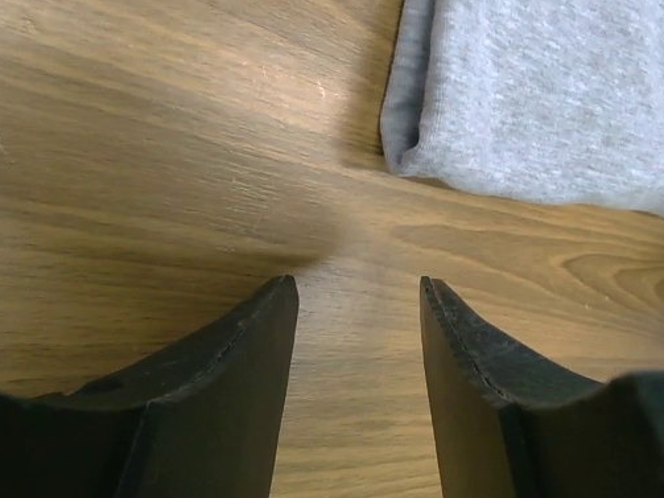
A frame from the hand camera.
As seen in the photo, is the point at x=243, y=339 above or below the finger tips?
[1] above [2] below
[2]
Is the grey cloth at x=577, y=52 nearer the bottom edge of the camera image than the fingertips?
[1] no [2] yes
[1]
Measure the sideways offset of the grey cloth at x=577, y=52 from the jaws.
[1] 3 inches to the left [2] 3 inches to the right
[2]
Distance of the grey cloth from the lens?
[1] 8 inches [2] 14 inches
[1]
